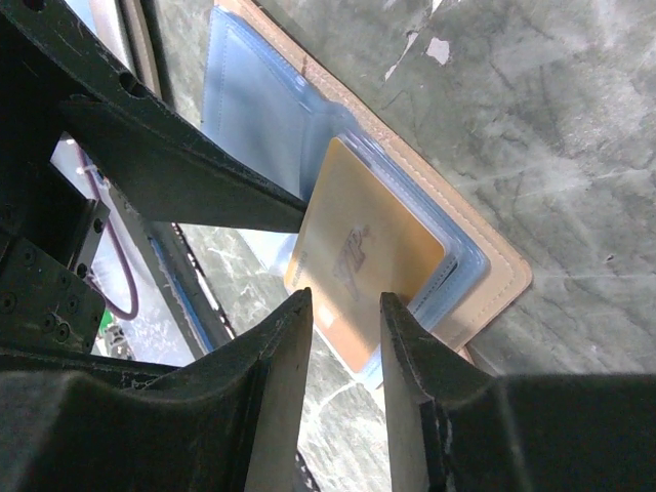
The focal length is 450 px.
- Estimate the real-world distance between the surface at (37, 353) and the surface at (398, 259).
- 3.9 inches
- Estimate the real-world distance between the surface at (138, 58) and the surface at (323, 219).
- 6.8 inches
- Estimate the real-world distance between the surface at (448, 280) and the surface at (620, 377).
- 3.9 inches
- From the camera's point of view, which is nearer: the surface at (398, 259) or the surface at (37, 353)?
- The surface at (37, 353)
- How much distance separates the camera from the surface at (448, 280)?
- 5.1 inches
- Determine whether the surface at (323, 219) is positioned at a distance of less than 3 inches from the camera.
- No
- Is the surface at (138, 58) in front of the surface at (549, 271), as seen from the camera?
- No
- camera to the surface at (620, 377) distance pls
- 1.2 inches
